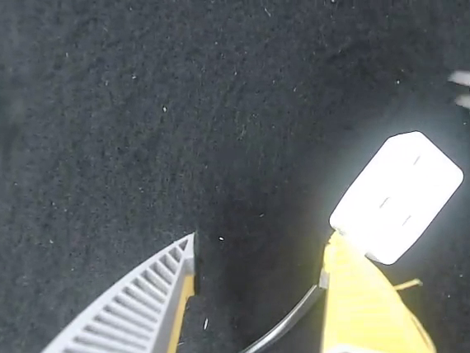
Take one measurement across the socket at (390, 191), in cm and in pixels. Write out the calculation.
Actual size ≈ 3.3 cm
Edge pixels: (363, 170), (429, 223)
Size in pixels = sqrt((429 - 363)^2 + (223 - 170)^2) = 85 px
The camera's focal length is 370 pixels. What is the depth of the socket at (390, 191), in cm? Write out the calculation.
Depth = focal length * actual size / size in pixels = 370 * 3.3 / 85 = 14.4 cm
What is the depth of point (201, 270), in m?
0.154
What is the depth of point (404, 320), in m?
0.092
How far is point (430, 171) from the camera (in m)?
0.148
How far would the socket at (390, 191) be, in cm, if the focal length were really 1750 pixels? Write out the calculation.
Depth = focal length * actual size / size in pixels = 1750 * 3.3 / 85 = 67.9 cm
